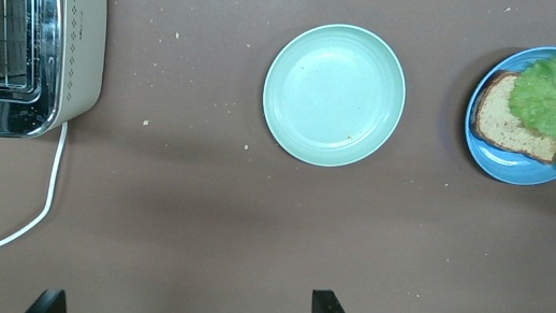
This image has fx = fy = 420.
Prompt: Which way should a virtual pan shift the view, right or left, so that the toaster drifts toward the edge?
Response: Right.

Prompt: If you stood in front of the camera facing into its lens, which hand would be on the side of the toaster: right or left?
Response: Right.

